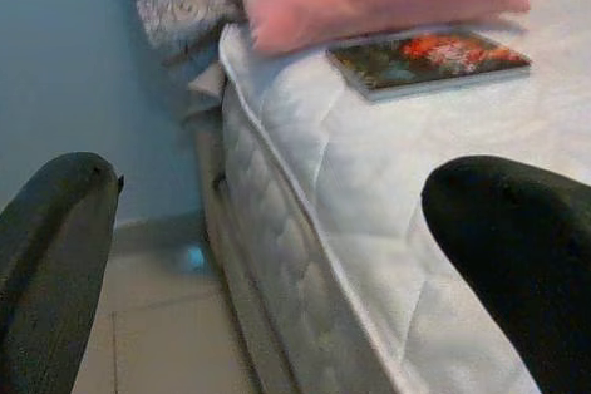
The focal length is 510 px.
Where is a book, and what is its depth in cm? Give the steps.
Location: (403, 64)
Endpoints: (343, 74), (509, 47)
Span in the image = √((509 − 343)² + (74 − 47)²) = 168 px
True span ≈ 20.9 cm
Depth = focal length × true span / span in the image = 510 × 20.9 / 168 = 63.4 cm
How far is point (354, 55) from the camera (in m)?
0.651
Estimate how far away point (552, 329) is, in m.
0.073
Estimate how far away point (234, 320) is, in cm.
99.8
